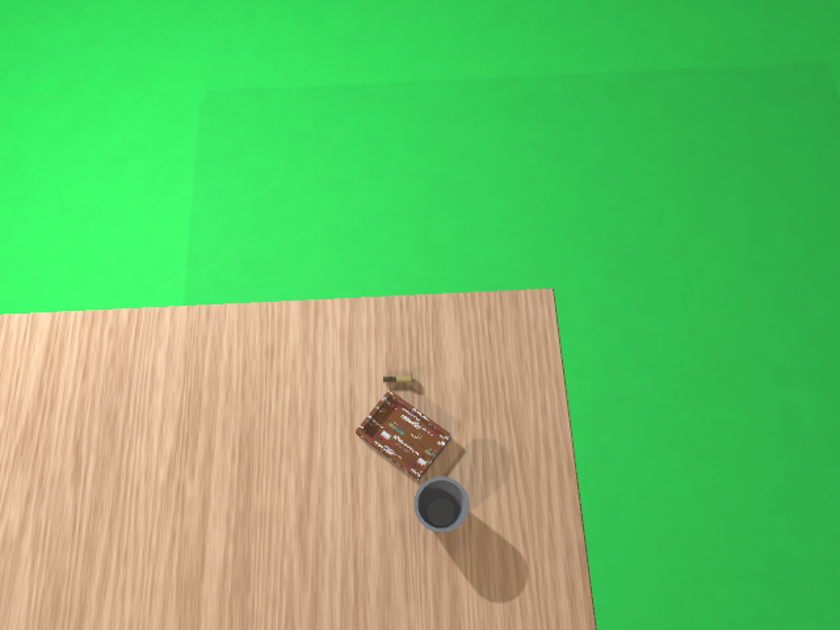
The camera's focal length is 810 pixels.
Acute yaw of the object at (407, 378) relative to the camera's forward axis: 89 degrees
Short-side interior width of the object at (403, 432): 5.2 cm
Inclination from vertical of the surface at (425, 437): 90 degrees
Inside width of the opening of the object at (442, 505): 4.9 cm
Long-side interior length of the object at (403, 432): 7.9 cm
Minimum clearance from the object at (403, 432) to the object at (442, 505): 1.9 cm
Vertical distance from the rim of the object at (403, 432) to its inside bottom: 0.8 cm
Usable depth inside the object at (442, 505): 4.3 cm
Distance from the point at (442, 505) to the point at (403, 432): 9.2 cm
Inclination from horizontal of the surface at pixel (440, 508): 0 degrees
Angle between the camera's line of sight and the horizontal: 66 degrees
